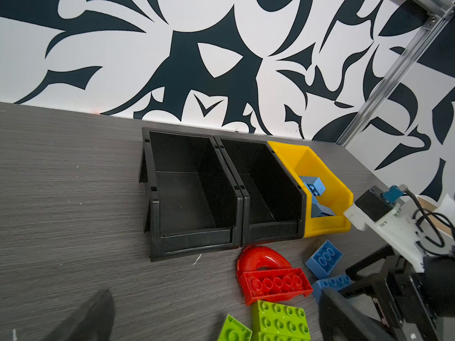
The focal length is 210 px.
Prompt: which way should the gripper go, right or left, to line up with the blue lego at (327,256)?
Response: right

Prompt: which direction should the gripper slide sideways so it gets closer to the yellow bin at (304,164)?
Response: right

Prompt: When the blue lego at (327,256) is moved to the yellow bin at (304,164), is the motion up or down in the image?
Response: up

